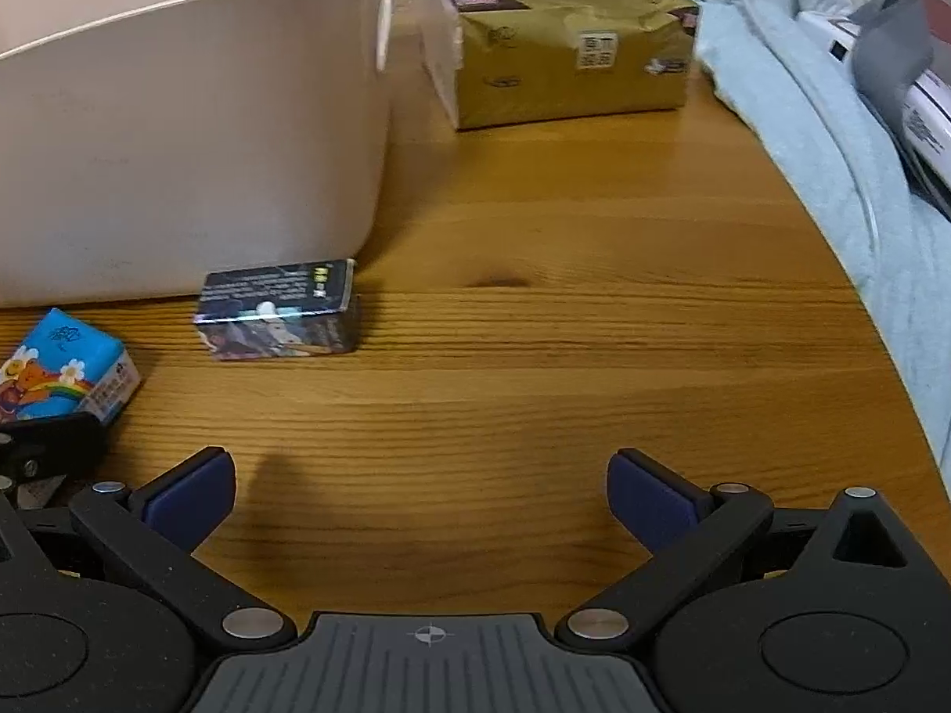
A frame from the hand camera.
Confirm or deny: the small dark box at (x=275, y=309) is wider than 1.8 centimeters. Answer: Yes.
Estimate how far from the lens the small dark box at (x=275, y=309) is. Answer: Its depth is about 0.177 meters.
